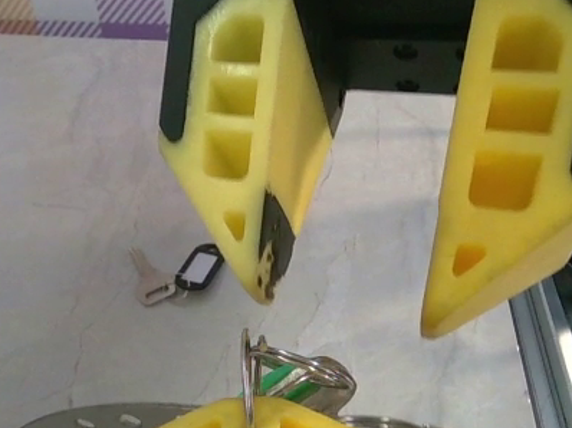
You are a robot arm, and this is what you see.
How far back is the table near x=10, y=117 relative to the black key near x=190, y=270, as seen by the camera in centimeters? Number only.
15.0
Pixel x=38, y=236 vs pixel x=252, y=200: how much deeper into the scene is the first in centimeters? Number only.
27.1
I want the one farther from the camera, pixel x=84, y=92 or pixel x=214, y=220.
pixel x=84, y=92
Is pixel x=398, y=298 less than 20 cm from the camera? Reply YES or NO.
NO
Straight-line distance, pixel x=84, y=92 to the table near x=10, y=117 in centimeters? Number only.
7.2
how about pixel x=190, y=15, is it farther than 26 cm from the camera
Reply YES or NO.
NO
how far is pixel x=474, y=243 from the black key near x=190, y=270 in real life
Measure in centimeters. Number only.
27.1
